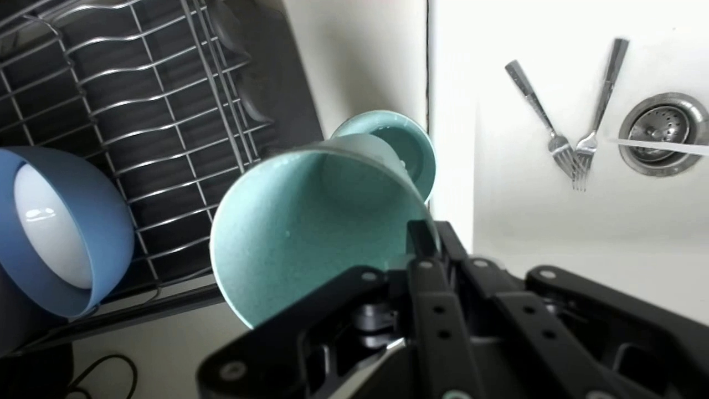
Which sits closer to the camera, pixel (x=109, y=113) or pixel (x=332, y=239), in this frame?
pixel (x=332, y=239)

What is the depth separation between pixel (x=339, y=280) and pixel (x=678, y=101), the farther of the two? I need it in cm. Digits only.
43.3

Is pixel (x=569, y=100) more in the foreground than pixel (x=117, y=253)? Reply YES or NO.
NO

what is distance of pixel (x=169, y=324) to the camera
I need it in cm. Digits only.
52.5

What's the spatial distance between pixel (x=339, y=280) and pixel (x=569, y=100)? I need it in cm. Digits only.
55.9

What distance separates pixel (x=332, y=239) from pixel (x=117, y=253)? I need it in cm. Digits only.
26.5

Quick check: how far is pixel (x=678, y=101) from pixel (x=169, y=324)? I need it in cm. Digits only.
74.0

